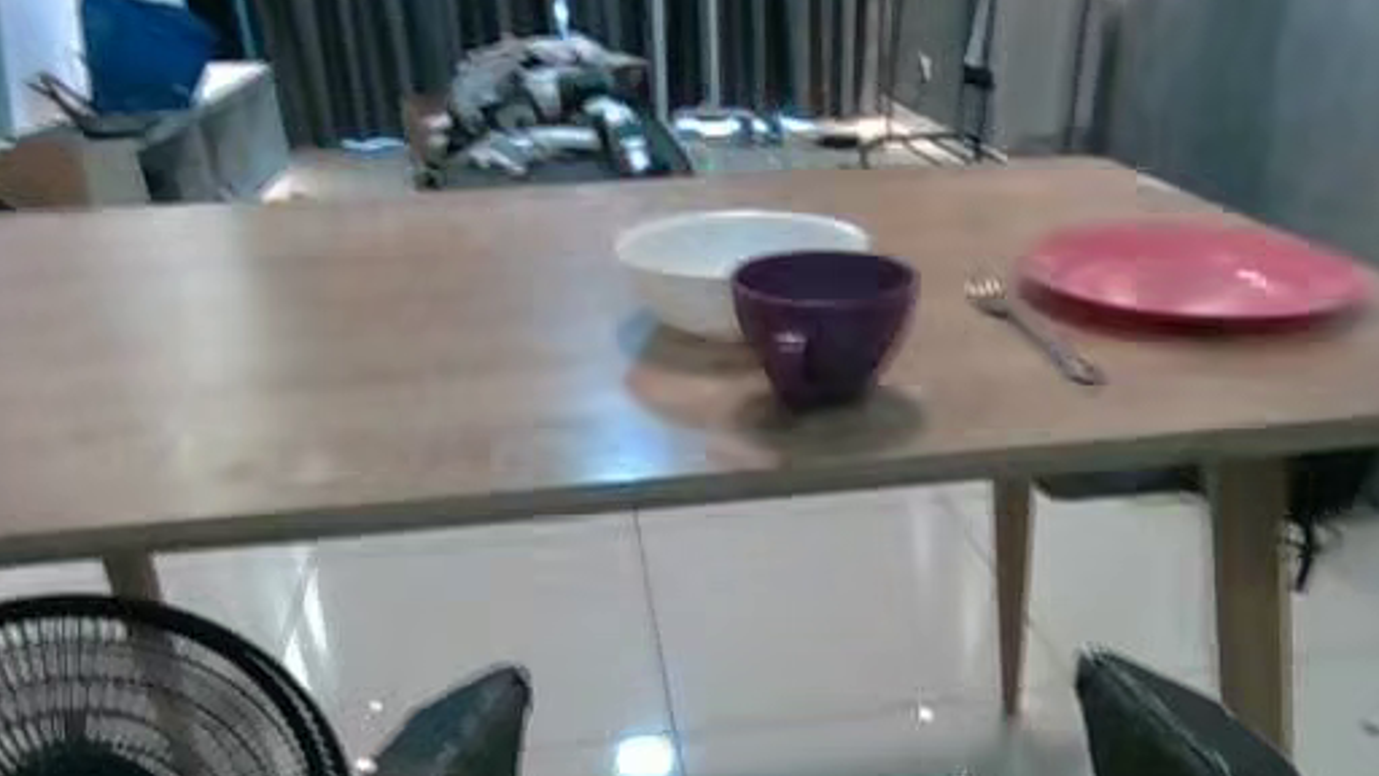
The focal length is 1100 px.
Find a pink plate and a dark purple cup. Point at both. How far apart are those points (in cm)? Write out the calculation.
Pink plate: pixel (1151, 273), depth ≈ 71.9 cm
Dark purple cup: pixel (798, 327), depth ≈ 48.9 cm
Difference in the image plane ≈ 26.2 cm
Depth difference = 71.9 − 48.9 = 23.0 cm
Straight-line distance = √(difference in the image plane² + depth difference²) = √(26.2² + 23.0²) = 34.9 cm
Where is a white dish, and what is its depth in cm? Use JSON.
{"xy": [739, 235], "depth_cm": 68.9}
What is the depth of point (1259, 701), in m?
0.70
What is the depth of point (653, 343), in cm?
63.8
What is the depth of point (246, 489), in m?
0.50
